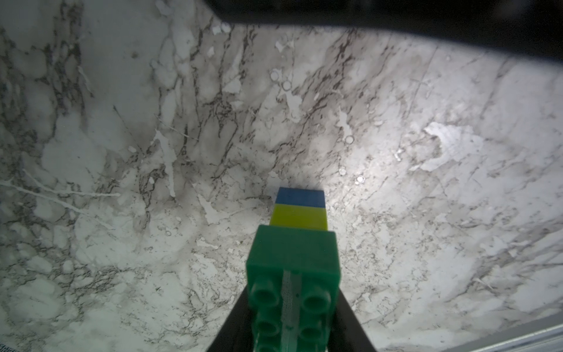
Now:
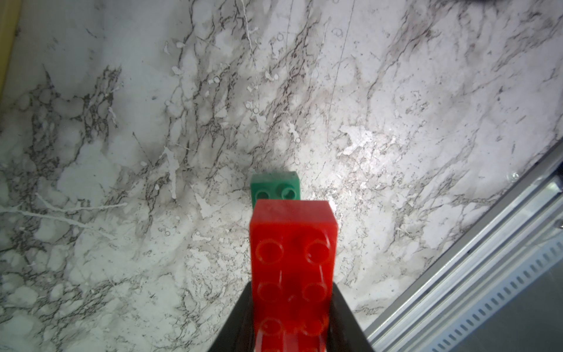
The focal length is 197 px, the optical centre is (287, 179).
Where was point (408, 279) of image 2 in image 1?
[469, 335]
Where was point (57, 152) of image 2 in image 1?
[32, 123]
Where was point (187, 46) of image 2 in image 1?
out of view
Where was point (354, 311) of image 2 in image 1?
[384, 349]
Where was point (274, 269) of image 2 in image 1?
moved
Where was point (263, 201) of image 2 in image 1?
moved
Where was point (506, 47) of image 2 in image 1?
out of view
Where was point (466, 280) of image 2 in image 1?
out of view
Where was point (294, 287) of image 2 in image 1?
moved
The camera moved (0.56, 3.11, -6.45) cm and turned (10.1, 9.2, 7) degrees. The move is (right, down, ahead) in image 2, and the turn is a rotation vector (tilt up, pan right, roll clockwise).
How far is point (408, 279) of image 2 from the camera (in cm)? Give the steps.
Same point in image 1: (469, 335)
Lens distortion: small, but non-square pixels can throw off triangulation
Depth ≈ 24.9 cm
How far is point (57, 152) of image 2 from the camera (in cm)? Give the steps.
Same point in image 1: (32, 123)
Lens distortion: small
With the camera's turn undone = (32, 123) rotated by (-10.1, -9.2, -7) degrees = (-72, 190)
Shift in x = -72 - 57 = -129 px
Pixels from centre = -72 - 287 = -359 px
Depth = (focal length × move right - pixels from centre × move ahead) / shift = (197 × 0.56 - (-359) × (-6.45)) / (-129) = (110.32 - 2315.55) / (-129) = -2205.23 / (-129) = 17.1 cm
